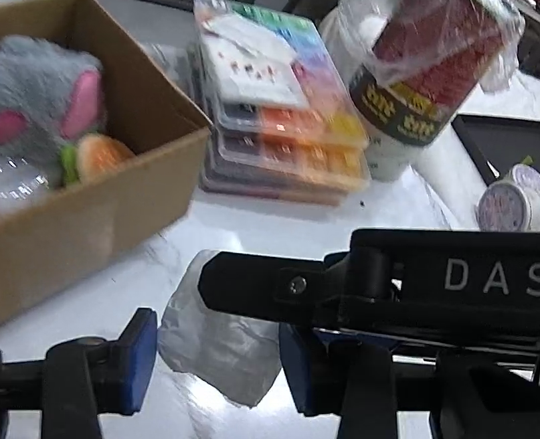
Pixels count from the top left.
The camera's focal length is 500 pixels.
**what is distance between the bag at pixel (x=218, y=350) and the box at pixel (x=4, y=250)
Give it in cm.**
11.9 cm.

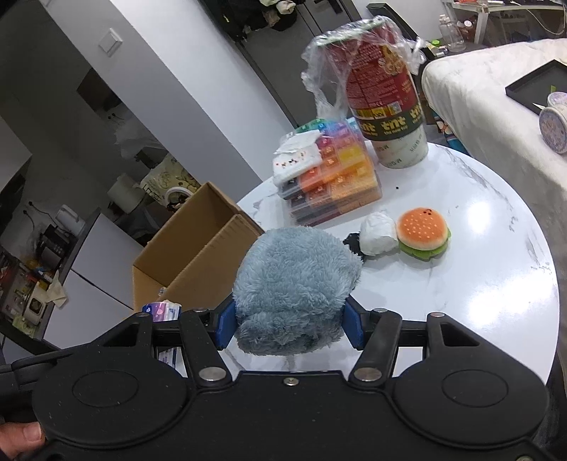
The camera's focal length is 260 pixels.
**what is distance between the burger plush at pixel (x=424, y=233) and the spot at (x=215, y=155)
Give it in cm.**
92.8 cm.

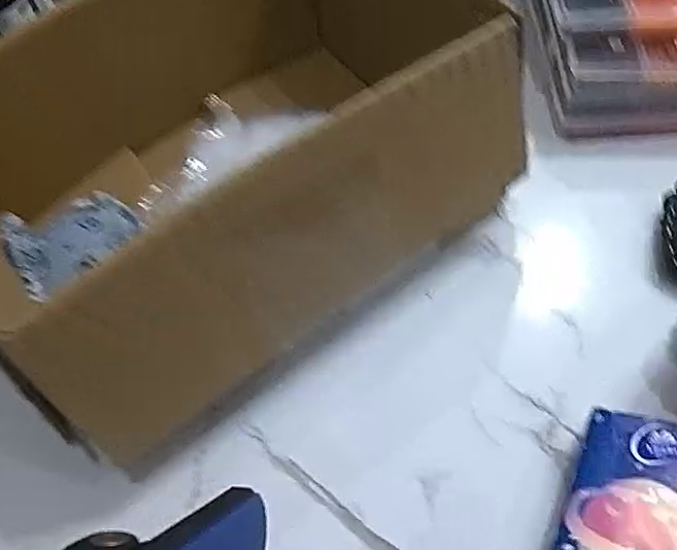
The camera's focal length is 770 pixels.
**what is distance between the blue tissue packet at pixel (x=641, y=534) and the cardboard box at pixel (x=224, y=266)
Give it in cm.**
15.2 cm.

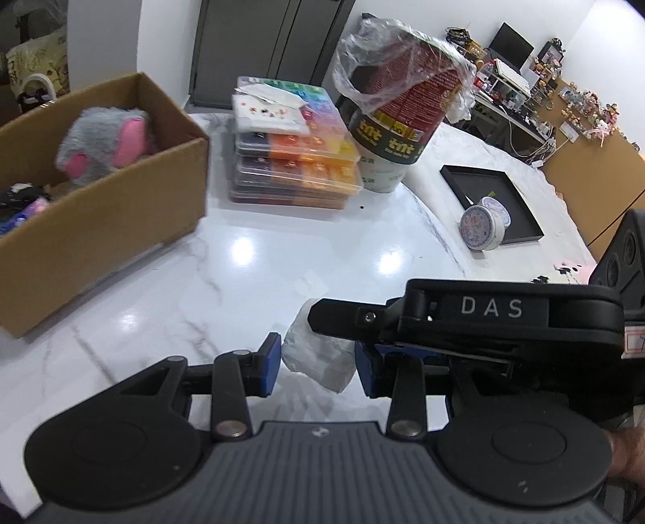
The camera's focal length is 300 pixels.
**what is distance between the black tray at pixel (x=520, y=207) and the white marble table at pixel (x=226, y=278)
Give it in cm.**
126.9 cm.

